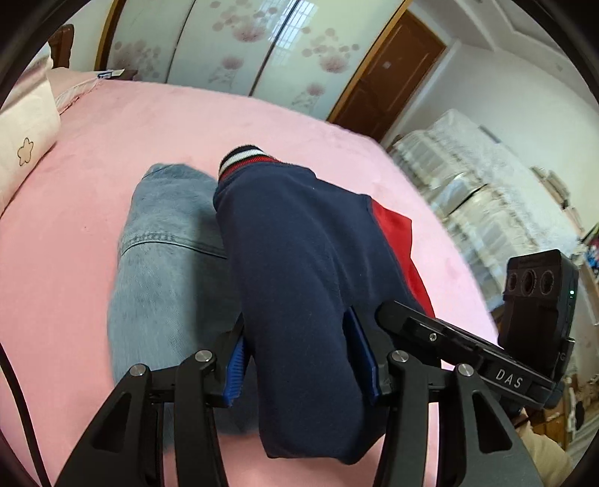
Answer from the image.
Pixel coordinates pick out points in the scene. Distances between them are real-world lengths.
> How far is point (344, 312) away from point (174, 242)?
6.6 inches.
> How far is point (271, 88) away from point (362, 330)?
71.5 inches.
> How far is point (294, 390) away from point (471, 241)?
56.4 inches.
